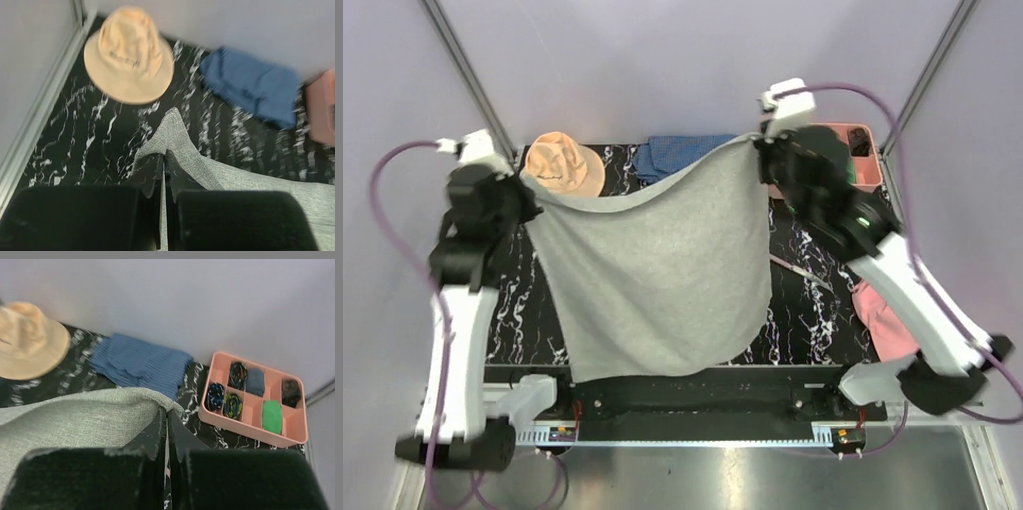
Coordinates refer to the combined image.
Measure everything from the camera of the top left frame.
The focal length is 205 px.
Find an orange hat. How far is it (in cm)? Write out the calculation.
Position in the image: (128, 52)
Opposite edges: (103, 21), (154, 100)
Size in pixels = √((154 − 103)² + (100 − 21)²) = 94 px
Physical size ≈ 23.5 cm
Depth = focal length × physical size ÷ size in pixels = 205 × 23.5 ÷ 94 = 51.2 cm
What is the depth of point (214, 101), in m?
0.614
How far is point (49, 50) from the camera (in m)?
0.522
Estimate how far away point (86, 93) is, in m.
0.530
